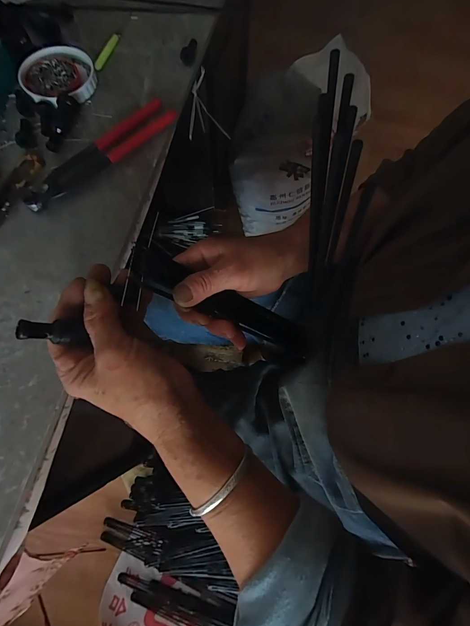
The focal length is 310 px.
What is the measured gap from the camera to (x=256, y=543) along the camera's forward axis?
0.647 feet

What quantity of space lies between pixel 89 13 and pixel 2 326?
468mm

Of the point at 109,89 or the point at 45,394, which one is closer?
the point at 45,394

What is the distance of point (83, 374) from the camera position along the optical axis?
0.221m

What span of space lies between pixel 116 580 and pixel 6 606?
29.21 inches

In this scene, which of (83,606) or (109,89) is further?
(83,606)

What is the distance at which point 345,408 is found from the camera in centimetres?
22.1

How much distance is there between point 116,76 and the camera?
40.3 cm

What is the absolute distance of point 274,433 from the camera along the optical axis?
42.0cm

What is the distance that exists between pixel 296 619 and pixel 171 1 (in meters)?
0.708

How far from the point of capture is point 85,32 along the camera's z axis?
1.417ft

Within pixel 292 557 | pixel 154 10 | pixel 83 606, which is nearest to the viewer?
pixel 292 557

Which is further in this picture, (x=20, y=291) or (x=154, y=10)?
(x=154, y=10)

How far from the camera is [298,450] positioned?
0.405 m

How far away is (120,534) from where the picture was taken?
0.898 m

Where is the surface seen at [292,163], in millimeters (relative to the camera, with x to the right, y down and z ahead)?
(163, -421, 861)

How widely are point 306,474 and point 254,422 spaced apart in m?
0.092

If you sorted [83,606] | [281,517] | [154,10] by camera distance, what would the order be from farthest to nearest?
[83,606]
[154,10]
[281,517]

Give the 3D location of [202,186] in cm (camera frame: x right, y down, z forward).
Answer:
(-11.6, -45.1, 109.0)

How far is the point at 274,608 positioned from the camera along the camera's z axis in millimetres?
184

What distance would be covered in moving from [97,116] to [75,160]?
82mm

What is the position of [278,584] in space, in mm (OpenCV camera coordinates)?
(26, 162, 186)

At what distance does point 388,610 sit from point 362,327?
189 mm
